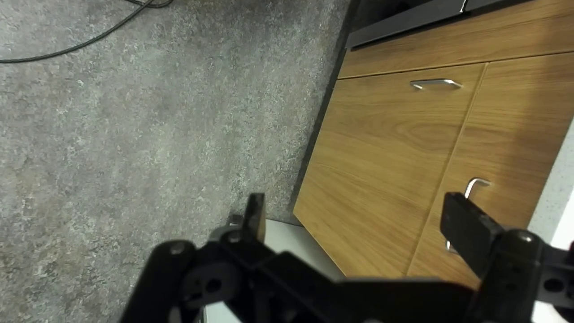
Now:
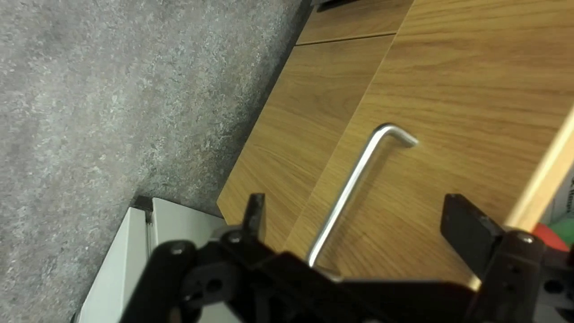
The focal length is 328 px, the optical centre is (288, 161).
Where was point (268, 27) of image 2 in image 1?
[313, 67]
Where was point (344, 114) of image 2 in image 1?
[383, 133]
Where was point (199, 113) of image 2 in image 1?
[269, 144]
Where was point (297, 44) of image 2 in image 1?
[339, 78]
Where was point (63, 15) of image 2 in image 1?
[168, 91]
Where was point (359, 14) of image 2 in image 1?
[383, 55]
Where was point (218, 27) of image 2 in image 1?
[274, 75]
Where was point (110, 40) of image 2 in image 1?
[200, 102]
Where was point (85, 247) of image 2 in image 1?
hidden
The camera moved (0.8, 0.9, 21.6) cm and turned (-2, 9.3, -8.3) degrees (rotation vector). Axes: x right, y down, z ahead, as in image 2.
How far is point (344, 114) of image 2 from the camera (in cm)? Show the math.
Same point in image 1: (383, 133)
Lens distortion: small
Corrected for the turn = (383, 133) rotated by (2, -9.3, 8.3) degrees = (332, 132)
Disparity in y = 132 − 114 = 18 px
Pixels from centre = 132 − 161 = -29 px
Depth = (focal length × move down − pixels from centre × move ahead) ÷ disparity = (328 × 0.9 − (-29) × 21.6) ÷ 18 = (295.2 − (-626.4)) ÷ 18 = 921.6 ÷ 18 = 51.2 cm
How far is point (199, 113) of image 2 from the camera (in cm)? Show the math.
Same point in image 1: (269, 144)
Lens distortion: small
Corrected for the turn = (269, 144) rotated by (2, -9.3, 8.3) degrees = (218, 125)
Disparity in x = 218 − 199 = 19 px
Pixels from centre = 218 − 288 = -70 px
Depth = (focal length × move right − pixels from centre × move ahead) ÷ disparity = (328 × 0.8 − (-70) × 21.6) ÷ 19 = (262.4 − (-1512)) ÷ 19 = 1774.4 ÷ 19 = 93.4 cm
